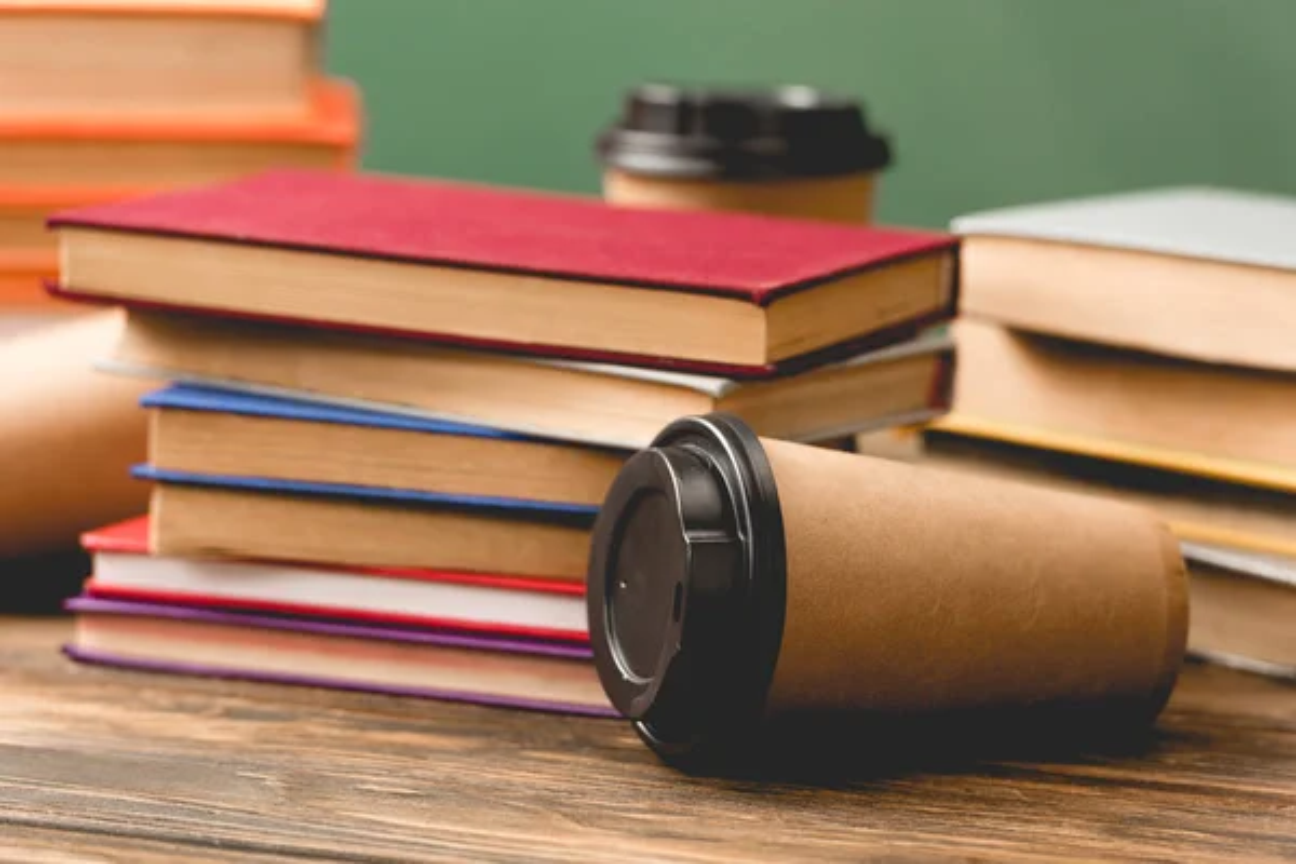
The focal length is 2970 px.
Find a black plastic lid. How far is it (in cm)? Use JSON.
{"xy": [692, 588], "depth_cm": 72.6}
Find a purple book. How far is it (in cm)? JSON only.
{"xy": [340, 657], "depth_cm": 83.2}
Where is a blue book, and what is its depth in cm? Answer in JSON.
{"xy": [368, 454], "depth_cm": 82.6}
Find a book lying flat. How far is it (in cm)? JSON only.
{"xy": [513, 268], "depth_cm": 79.7}
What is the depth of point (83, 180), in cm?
101.7
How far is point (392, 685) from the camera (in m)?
0.828
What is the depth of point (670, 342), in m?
0.786
